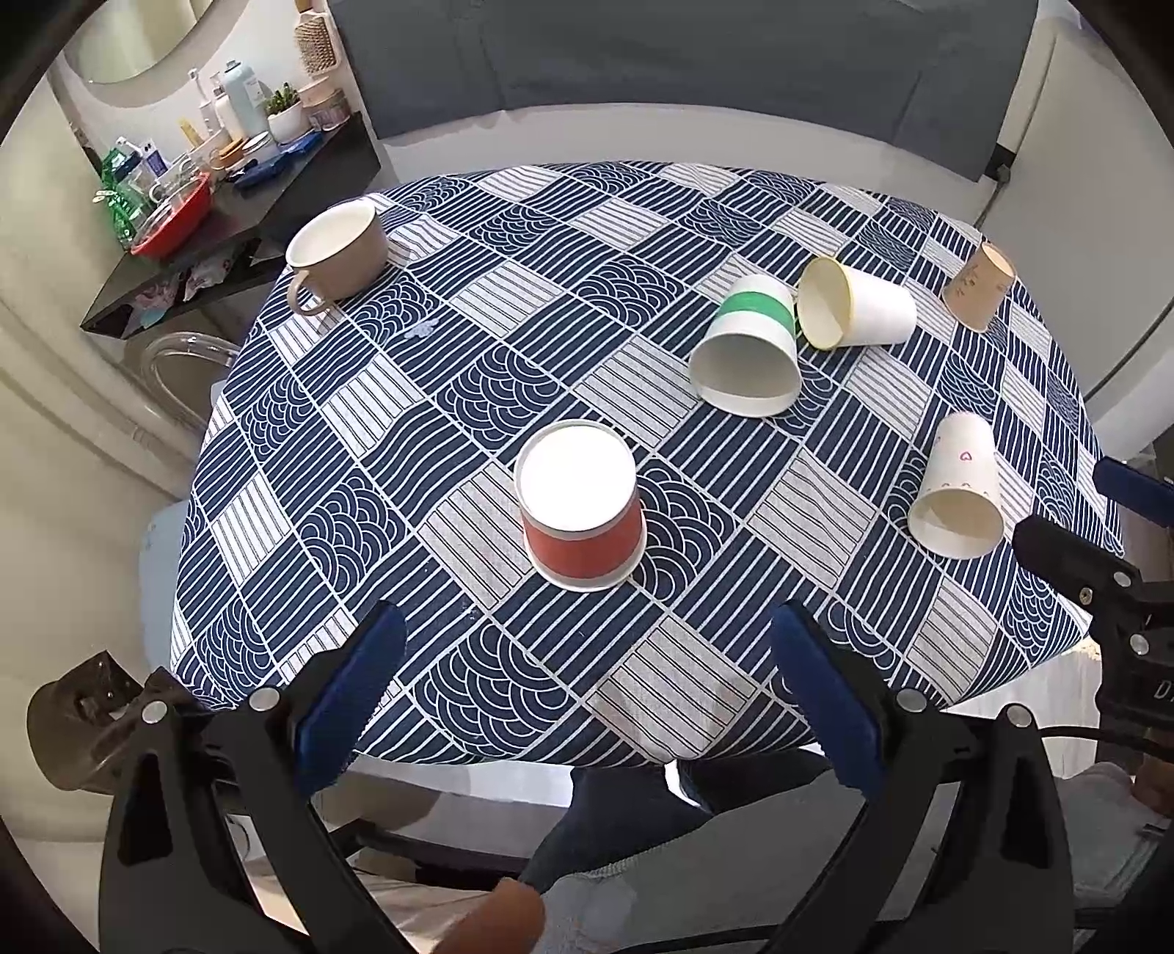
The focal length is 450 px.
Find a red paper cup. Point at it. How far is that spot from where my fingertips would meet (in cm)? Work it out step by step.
Where the fingertips would meet: pixel (584, 596), depth ≈ 13.1 cm
Red paper cup: pixel (584, 507), depth ≈ 19.0 cm
Ahead = object depth - fingertip depth = 19.0 - 13.1 = 5.9 cm
Right of the fingertips ≈ 0.0 cm
Down from the fingertips ≈ -2.3 cm
Distance = sqrt(ahead^2 + right^2 + down^2) = sqrt(5.9^2 + 0.0^2 + (-2.3)^2) = 6.3 cm
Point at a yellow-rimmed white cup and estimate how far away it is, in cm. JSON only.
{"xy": [855, 305], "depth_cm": 26.8}
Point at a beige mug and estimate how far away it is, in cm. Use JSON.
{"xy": [338, 250], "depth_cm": 31.6}
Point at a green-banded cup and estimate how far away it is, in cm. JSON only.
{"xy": [749, 346], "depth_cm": 25.9}
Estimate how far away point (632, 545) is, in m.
0.24
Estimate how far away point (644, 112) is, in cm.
55.1
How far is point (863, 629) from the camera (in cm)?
23.6
